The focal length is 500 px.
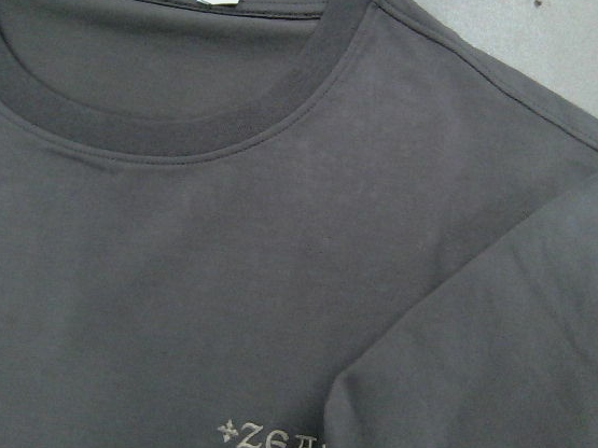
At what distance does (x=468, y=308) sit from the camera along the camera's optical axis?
20.2 cm

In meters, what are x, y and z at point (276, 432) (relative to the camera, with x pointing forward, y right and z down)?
(0.187, -0.009, 0.079)

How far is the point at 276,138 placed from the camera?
8.52 inches

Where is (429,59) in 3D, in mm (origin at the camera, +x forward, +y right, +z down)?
(229, 60, -75)

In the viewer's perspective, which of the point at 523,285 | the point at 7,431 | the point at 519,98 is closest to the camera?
the point at 7,431

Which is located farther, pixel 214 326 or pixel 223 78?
pixel 223 78

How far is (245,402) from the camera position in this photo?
7.46 inches

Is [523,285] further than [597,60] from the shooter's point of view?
No

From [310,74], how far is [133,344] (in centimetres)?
13.7

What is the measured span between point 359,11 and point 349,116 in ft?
0.177

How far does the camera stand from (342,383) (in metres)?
0.187

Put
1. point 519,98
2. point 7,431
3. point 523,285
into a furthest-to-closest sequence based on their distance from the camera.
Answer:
point 519,98 > point 523,285 > point 7,431

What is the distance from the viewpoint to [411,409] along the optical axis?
0.609ft

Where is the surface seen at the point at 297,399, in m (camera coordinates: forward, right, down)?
(0.191, 0.000, 0.067)

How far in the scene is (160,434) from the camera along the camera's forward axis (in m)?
0.185

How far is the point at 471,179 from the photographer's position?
216 mm

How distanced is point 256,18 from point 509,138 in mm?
126

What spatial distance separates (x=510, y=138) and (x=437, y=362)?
103 millimetres

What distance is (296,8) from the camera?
232 mm

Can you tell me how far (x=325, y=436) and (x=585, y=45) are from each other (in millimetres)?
210

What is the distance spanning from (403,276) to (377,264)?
12 millimetres

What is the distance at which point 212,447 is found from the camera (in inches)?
7.26

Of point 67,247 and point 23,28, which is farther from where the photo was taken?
point 23,28
